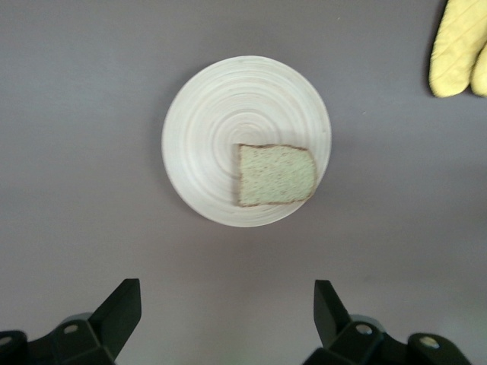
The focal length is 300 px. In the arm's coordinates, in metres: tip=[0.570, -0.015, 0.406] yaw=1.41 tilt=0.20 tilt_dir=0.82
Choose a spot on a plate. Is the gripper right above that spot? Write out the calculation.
Plate: at (246, 99)
Going straight down, the gripper lands at: (204, 178)
Error right in the picture ≈ 0.081 m
Error up in the picture ≈ 0.141 m
Picture right, in the arm's axes = (cos(yaw), sin(yaw)) = (cos(1.41), sin(1.41)) = (0.160, 0.987)
Picture up, in the arm's axes = (-sin(yaw), cos(yaw)) = (-0.987, 0.160)
Move = error right × picture right + error up × picture up = 0.081 × (0.160, 0.987) + 0.141 × (-0.987, 0.160) = (-0.126, 0.103) m
Goal = tip + move = (0.570, -0.015) + (-0.126, 0.103) = (0.444, 0.088) m
Length of the move = √((-0.126)² + 0.103²) = 0.163 m
Lined up (within 0.02 m)? 0.163 ≥ 0.02, so no
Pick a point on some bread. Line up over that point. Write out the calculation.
Bread: at (278, 172)
Going straight down, the gripper lands at: (204, 178)
Error right in the picture ≈ 0.134 m
Error up in the picture ≈ 0.007 m
Picture right, in the arm's axes = (cos(yaw), sin(yaw)) = (cos(1.41), sin(1.41)) = (0.160, 0.987)
Picture up, in the arm's axes = (-sin(yaw), cos(yaw)) = (-0.987, 0.160)
Move = error right × picture right + error up × picture up = 0.134 × (0.160, 0.987) + 0.007 × (-0.987, 0.160) = (0.015, 0.133) m
Goal = tip + move = (0.570, -0.015) + (0.015, 0.133) = (0.585, 0.118) m
Length of the move = √(0.015² + 0.133²) = 0.134 m
Lined up before the move (within 0.02 m)? 0.134 ≥ 0.02, so no
